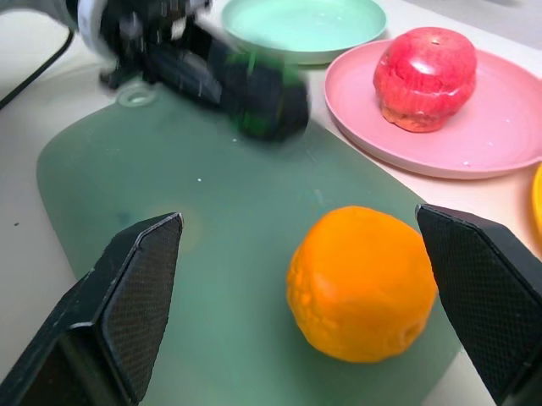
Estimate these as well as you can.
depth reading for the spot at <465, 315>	3.0 inches
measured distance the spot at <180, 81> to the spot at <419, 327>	8.6 inches
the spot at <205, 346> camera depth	6.7 inches
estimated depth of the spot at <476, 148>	10.4 inches
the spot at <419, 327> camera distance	5.1 inches
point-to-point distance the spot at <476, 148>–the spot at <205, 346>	9.8 inches
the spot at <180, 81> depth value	9.6 inches
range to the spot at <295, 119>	9.1 inches
